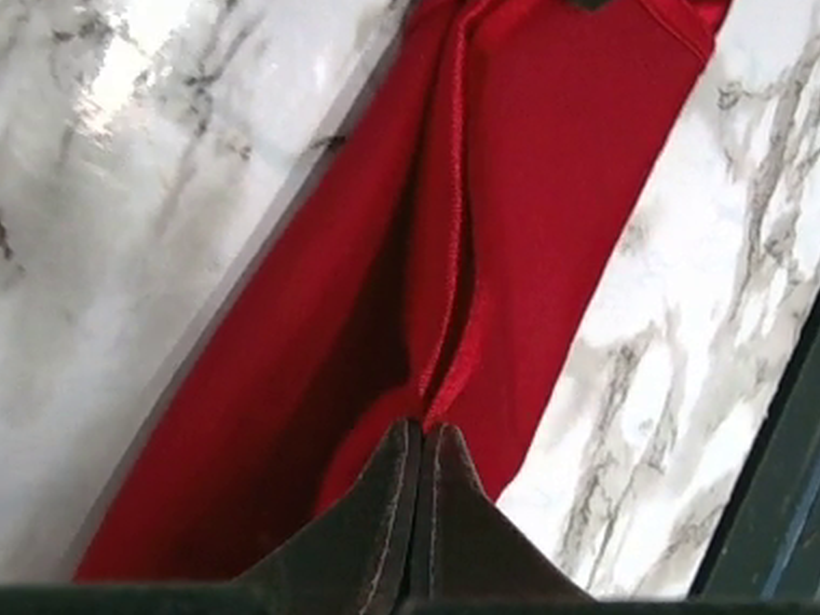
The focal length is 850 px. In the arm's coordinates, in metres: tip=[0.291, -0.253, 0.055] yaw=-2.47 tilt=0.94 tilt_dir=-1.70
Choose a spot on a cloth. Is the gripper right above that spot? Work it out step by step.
Cloth: at (426, 288)
Going straight down, the gripper lands at: (319, 397)
Gap right in the image ≈ 0.020 m
Gap up in the image ≈ 0.021 m
Image right, in the arm's axes = (cos(yaw), sin(yaw)) = (cos(-2.47), sin(-2.47)) = (-0.783, -0.622)
Image up, in the arm's axes = (-sin(yaw), cos(yaw)) = (0.622, -0.783)
Move = gap right × image right + gap up × image up = 0.020 × (-0.783, -0.622) + 0.021 × (0.622, -0.783) = (-0.003, -0.029) m
New position = tip + move = (0.291, -0.253) + (-0.003, -0.029) = (0.288, -0.282) m
Distance to move = √((-0.003)² + (-0.029)²) = 0.029 m
Lined up (within 0.02 m)? 0.029 ≥ 0.02, so no
